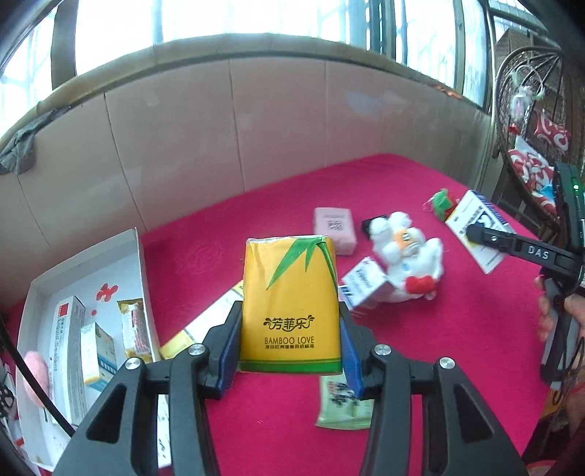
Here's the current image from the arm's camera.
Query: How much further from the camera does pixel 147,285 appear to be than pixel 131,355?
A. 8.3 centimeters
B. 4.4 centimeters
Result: A
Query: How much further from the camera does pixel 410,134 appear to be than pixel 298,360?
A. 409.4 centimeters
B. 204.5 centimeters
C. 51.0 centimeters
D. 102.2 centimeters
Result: C
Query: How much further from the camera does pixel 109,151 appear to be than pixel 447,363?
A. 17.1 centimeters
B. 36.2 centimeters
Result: A
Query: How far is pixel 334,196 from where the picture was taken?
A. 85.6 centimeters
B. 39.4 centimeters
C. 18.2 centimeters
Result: B
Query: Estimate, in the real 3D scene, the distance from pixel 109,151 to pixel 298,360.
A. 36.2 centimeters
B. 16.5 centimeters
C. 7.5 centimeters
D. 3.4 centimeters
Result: A
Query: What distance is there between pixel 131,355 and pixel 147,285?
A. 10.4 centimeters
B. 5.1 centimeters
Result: A
